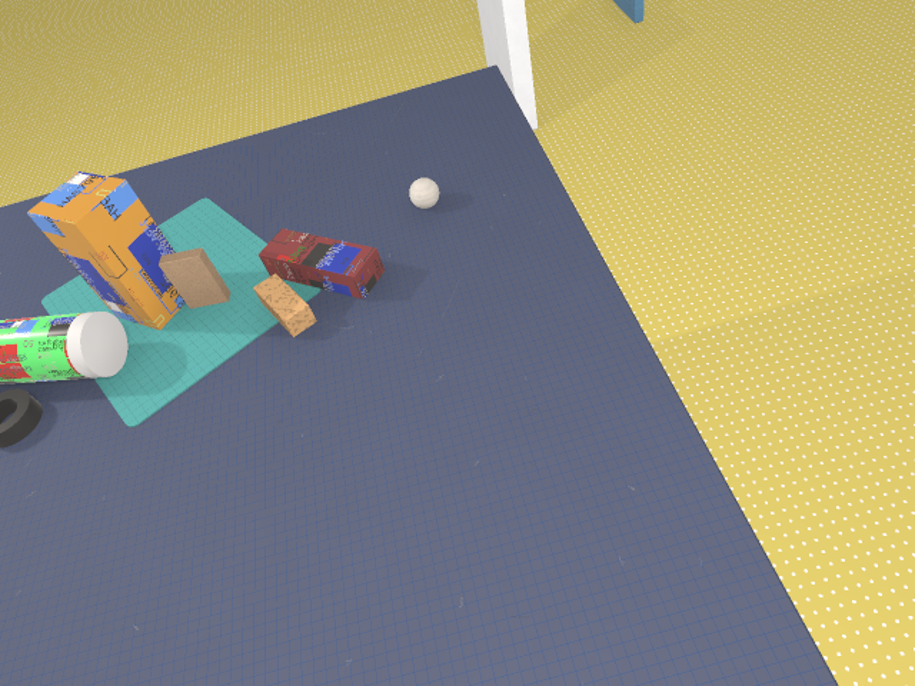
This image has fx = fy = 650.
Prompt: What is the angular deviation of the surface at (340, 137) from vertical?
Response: 90°

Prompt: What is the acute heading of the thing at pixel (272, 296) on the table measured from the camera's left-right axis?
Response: 51°

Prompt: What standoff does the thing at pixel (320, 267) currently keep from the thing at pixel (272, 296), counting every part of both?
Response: 1.2 cm

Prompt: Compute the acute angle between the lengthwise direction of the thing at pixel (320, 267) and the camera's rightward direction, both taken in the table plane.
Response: 27°

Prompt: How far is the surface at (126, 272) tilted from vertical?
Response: 0°

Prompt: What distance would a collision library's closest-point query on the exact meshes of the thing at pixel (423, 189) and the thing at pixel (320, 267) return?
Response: 9.3 cm

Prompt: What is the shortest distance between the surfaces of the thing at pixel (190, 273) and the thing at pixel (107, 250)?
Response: 0.5 cm

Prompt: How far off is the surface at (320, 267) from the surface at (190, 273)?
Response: 13.3 cm

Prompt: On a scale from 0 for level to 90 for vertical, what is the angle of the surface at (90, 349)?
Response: 90°

